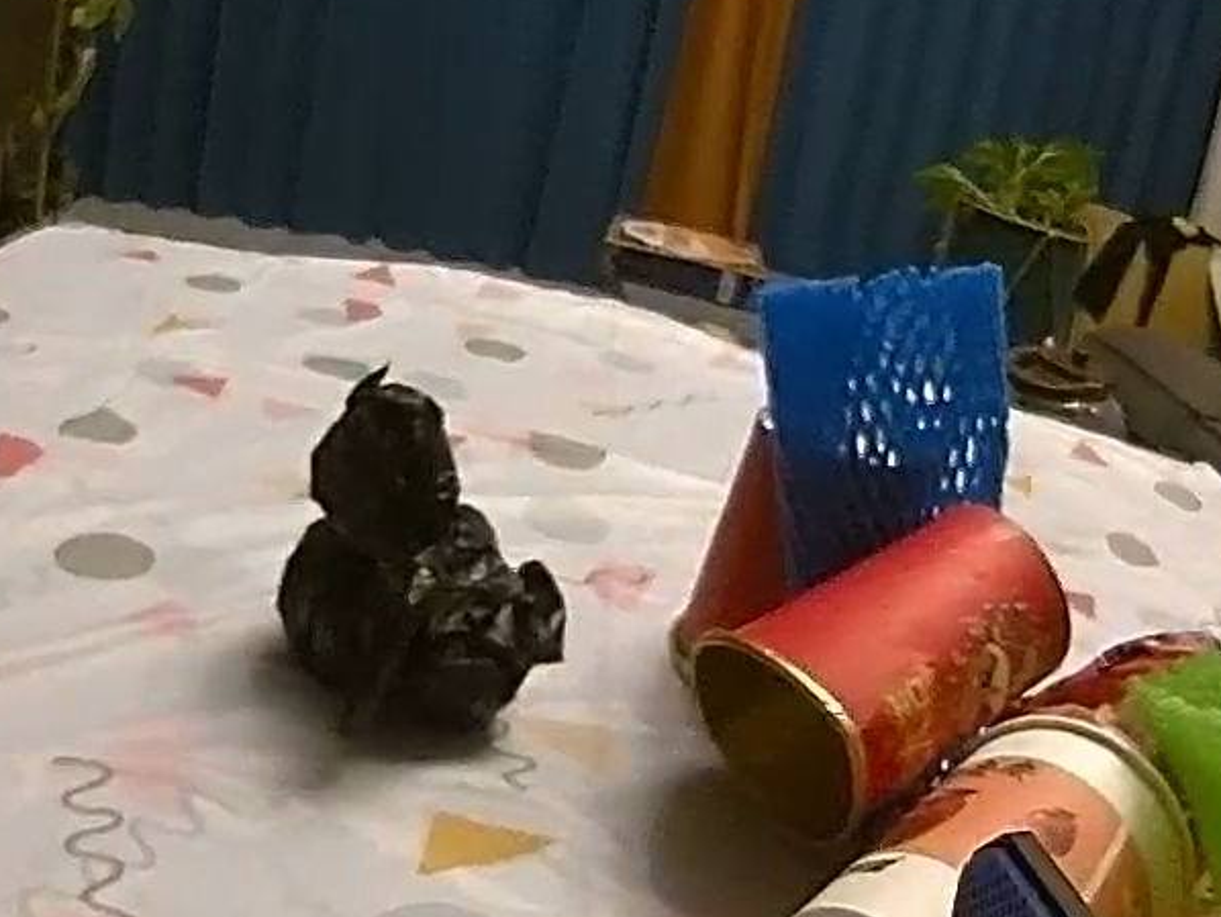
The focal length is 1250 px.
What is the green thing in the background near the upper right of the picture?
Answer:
A potted plant
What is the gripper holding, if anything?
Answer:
Nothing that can be seen
Jaw opening for the black bag near column 409, row 597?
Answer:
66 mm.
How far away from the viewer does the black bag near column 409, row 597 sit?
Answer:
306 mm.
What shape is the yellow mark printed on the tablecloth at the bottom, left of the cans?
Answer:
A triangle
